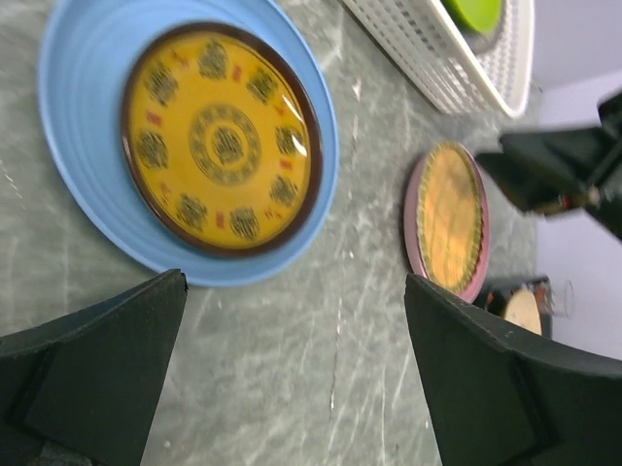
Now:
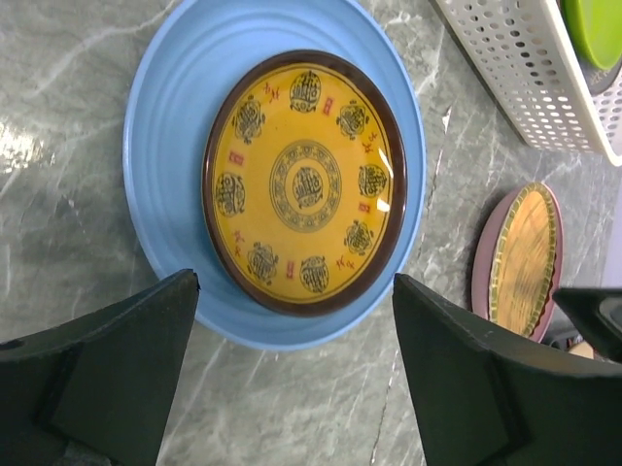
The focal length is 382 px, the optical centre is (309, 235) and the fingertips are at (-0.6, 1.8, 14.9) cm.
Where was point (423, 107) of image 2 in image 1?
[332, 77]
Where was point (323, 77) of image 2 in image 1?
[228, 47]
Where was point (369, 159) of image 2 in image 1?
[284, 121]
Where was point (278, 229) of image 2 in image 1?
[203, 183]
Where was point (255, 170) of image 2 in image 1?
[174, 129]
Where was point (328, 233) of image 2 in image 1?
[254, 187]
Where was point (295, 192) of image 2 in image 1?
[216, 150]
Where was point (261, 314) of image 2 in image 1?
[197, 259]
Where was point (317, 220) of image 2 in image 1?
[241, 176]
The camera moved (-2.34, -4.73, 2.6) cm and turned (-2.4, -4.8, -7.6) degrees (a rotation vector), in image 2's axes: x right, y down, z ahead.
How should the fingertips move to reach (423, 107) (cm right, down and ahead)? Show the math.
Same point in image 1: (332, 77)
Lens distortion: small
Without the rotation = (332, 77) rotated by (2.4, 4.8, 7.6) degrees = (387, 63)
Disparity in y = 63 - 107 = -44 px
Pixels from centre = 63 - 235 = -172 px
Depth = (focal length · move down - pixels from centre · move ahead) / disparity = (382 · (-4.73) - (-172) · 2.6) / (-44) = (-1806.86 - (-447.2)) / (-44) = -1359.66 / (-44) = 30.9 cm
Right of the camera ≈ 9.3 cm
Down from the camera ≈ -10.5 cm
From the fingertips = (right, down, depth) - fingertips = (9.3, -10.5, 30.9) - (-0.6, 1.8, 14.9) = (9.9, -12.3, 16.0) cm
Between the fingers? no
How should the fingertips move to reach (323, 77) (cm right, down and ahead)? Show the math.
Same point in image 1: (228, 47)
Lens distortion: small
Without the rotation = (228, 47) rotated by (2.4, 4.8, 7.6) degrees = (286, 22)
Disparity in y = 22 - 77 = -55 px
Pixels from centre = 22 - 235 = -213 px
Depth = (focal length · move down - pixels from centre · move ahead) / disparity = (382 · (-4.73) - (-213) · 2.6) / (-55) = (-1806.86 - (-553.8)) / (-55) = -1253.06 / (-55) = 22.8 cm
Right of the camera = (x - centre x) · depth / focal length = (323 - 309) · 22.8 / 382 = 0.8 cm
Down from the camera = (y - centre y) · depth / focal length = (77 - 235) · 22.8 / 382 = -9.4 cm
From the fingertips = (right, down, depth) - fingertips = (0.8, -9.4, 22.8) - (-0.6, 1.8, 14.9) = (1.4, -11.2, 7.9) cm
Between the fingers? no
